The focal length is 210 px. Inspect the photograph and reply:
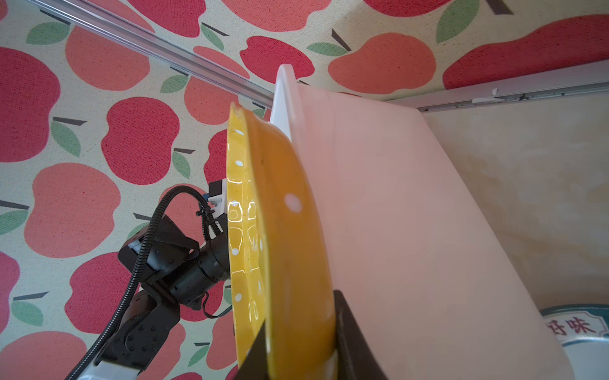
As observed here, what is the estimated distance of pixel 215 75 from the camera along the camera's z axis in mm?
522

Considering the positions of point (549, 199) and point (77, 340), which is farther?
point (77, 340)

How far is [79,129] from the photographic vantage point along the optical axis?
0.436m

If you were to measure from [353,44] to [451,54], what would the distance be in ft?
0.417

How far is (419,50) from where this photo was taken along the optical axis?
0.281 meters

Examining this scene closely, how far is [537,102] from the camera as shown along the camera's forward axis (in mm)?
234

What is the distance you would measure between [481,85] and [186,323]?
0.819 metres

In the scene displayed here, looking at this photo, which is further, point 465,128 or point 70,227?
point 70,227

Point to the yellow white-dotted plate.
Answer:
(283, 230)

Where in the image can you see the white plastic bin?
(395, 230)

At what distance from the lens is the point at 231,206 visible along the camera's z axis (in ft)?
0.628

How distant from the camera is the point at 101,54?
1.428ft

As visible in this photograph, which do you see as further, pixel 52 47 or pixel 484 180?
pixel 52 47

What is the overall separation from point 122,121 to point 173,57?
17.5 cm

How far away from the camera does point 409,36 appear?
0.262 m

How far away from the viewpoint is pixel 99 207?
47.0 centimetres

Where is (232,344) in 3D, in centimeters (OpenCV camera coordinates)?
(-23.7, 48.0, 68.7)

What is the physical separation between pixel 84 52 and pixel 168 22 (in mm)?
193

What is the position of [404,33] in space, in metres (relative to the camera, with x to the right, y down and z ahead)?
(0.121, -0.173, 0.260)
